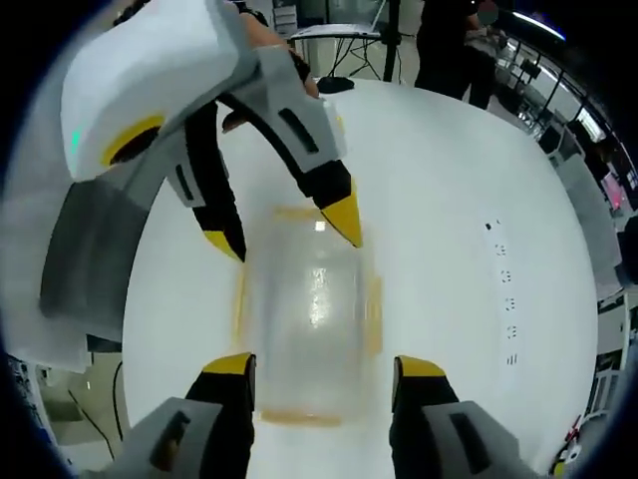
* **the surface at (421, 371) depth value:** 8 cm.
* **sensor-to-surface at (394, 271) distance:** 24 cm.
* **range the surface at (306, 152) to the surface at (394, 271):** 19 cm.
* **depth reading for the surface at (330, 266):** 24 cm.
